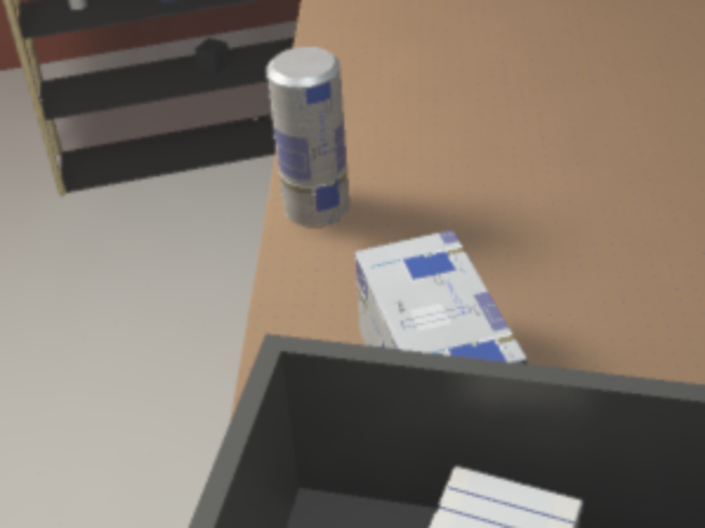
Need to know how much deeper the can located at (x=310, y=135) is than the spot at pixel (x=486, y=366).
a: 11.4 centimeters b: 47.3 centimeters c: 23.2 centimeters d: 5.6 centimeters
c
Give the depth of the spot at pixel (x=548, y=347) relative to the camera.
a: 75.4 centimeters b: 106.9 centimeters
a
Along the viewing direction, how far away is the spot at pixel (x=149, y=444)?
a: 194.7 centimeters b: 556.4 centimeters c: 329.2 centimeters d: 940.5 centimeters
a
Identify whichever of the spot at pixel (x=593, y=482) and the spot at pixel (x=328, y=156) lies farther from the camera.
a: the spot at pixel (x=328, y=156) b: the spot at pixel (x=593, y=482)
a
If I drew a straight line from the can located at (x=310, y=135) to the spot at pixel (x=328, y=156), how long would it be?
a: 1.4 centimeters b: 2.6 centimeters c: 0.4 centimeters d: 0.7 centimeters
b
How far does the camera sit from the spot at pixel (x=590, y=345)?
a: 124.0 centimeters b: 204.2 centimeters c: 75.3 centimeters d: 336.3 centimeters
c
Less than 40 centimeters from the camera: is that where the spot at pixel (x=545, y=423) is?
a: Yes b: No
b
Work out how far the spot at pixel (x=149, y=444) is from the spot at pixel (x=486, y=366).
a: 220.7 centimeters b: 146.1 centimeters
b
